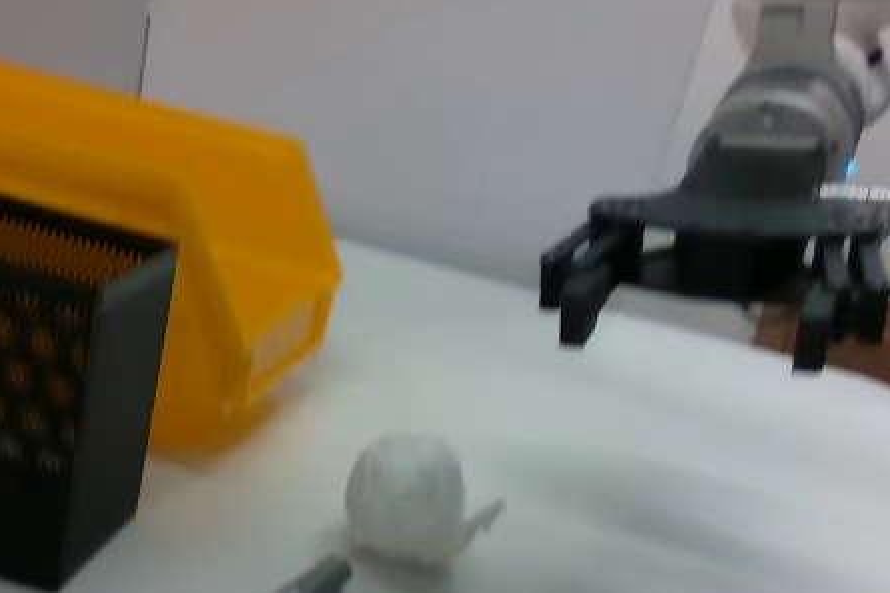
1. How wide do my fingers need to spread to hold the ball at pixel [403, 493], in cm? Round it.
My estimate is 5 centimetres.
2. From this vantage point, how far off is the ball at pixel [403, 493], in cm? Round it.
It's about 45 centimetres away.
